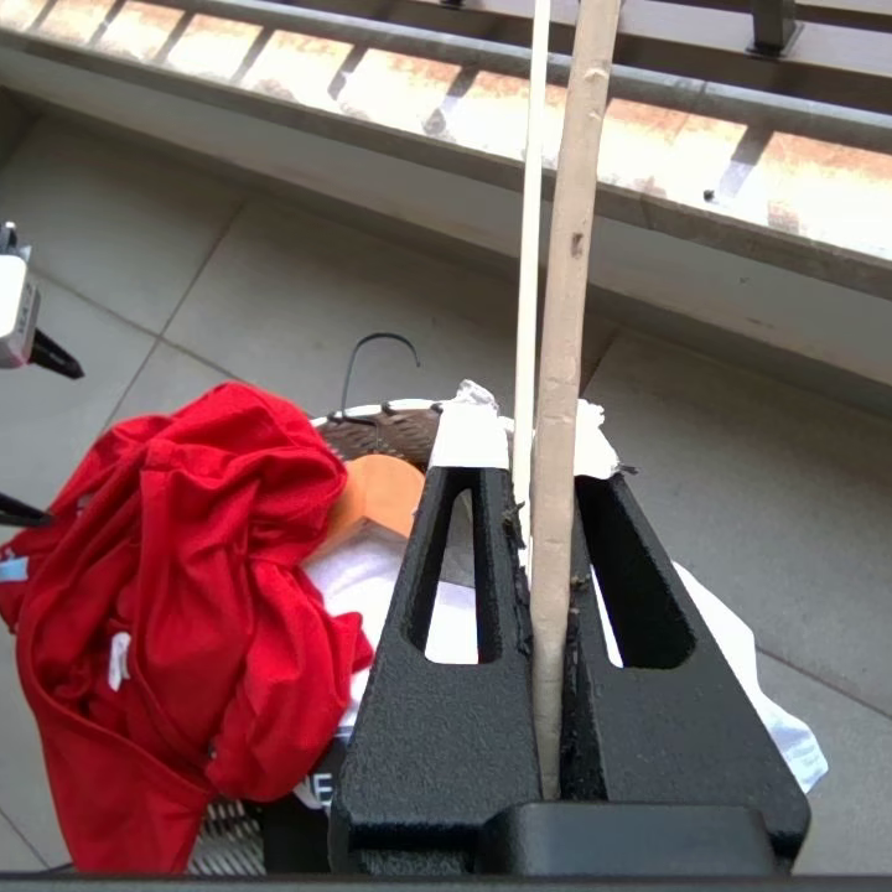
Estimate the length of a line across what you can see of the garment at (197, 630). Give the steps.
Physical size ~ 24.1 cm
Opposite edges: (136, 418), (245, 798)
Apparent size = sqrt((245 - 136)**2 + (798 - 418)**2) = 395 px
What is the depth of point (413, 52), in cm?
69.6
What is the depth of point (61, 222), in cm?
128.4
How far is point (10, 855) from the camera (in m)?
0.945
